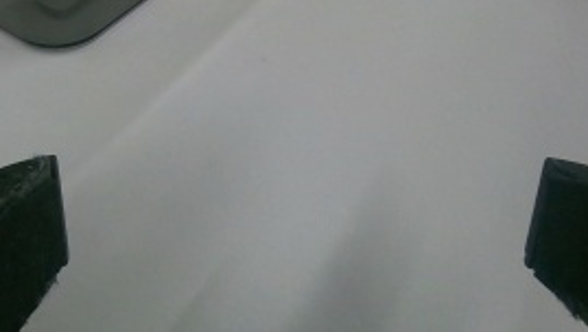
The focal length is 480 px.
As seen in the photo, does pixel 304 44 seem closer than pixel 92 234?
No

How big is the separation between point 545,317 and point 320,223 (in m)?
0.077

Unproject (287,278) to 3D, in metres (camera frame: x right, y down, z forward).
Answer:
(-0.003, 0.035, 0.152)

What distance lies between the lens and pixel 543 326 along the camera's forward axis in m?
0.159

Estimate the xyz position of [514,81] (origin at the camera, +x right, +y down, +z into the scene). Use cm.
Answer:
(9.9, -3.8, 22.2)

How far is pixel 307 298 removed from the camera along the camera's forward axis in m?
0.150

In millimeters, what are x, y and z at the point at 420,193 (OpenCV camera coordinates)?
(46, 10, 179)

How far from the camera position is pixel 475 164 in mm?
191

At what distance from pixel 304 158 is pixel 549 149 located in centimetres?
10.3

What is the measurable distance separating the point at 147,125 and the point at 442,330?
0.399 feet

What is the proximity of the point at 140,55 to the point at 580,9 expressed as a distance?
23.2 centimetres

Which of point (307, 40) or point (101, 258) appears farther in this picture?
point (307, 40)

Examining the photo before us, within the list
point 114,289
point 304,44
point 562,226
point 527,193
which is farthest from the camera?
point 304,44

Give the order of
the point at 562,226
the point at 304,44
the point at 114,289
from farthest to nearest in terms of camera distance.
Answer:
the point at 304,44 > the point at 114,289 > the point at 562,226

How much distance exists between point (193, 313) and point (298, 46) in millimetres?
124

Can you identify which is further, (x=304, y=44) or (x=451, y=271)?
(x=304, y=44)

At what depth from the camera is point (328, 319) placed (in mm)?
147

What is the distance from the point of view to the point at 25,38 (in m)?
0.183

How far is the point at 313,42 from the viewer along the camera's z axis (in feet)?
0.701

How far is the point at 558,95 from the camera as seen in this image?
8.72 inches

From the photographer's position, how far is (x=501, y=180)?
18.9cm

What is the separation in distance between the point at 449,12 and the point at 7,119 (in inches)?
8.20

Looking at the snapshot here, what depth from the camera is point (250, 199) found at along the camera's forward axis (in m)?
0.164
